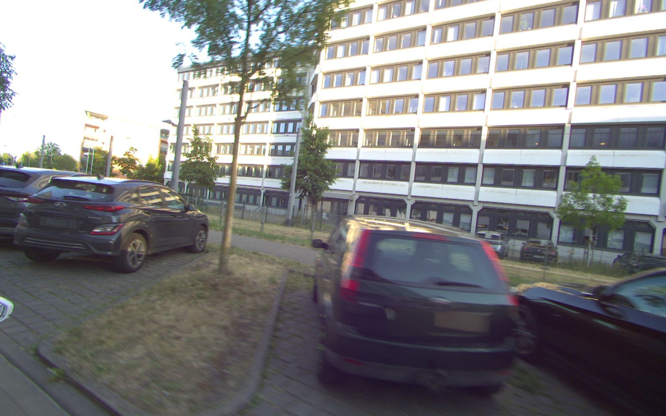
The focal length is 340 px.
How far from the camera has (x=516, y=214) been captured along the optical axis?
92.9 ft

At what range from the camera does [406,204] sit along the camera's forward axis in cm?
3314

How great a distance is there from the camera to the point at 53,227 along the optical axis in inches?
210

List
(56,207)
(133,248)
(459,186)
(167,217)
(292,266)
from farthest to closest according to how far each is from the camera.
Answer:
(459,186), (292,266), (167,217), (133,248), (56,207)

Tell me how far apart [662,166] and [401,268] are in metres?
30.5

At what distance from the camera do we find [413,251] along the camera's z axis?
2681mm

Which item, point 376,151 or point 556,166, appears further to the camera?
point 376,151

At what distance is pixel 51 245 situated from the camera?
5.29 m

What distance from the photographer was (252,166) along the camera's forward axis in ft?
171

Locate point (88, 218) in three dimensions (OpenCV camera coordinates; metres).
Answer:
(-3.90, 0.01, 5.42)

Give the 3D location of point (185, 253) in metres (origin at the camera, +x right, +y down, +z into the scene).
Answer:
(-3.68, 0.86, 8.45)

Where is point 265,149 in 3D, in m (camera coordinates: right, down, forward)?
(-10.17, -9.60, 50.52)

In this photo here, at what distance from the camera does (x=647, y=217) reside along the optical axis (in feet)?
78.8

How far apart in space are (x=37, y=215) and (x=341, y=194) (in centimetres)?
3182

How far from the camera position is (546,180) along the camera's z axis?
30.7 m

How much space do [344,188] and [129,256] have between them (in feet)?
101

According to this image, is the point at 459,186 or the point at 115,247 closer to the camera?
the point at 115,247

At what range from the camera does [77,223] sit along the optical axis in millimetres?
5389

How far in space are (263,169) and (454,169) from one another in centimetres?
2962

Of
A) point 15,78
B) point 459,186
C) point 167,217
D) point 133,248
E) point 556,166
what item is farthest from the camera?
point 459,186

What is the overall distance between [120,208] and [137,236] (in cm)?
60

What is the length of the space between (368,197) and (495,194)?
11.9 metres

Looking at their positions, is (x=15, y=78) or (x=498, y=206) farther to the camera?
(x=498, y=206)
